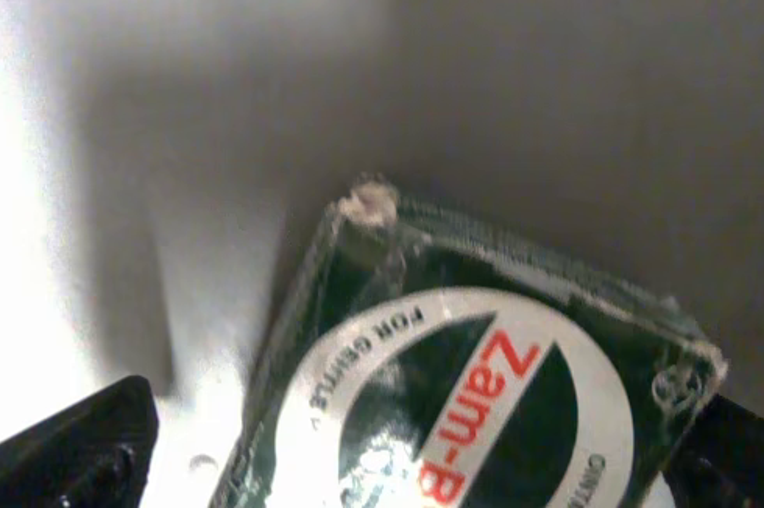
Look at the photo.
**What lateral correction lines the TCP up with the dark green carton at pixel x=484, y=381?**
1.4 cm right

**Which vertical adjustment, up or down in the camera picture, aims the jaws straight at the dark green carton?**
Up

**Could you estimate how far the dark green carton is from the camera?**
7.8 cm

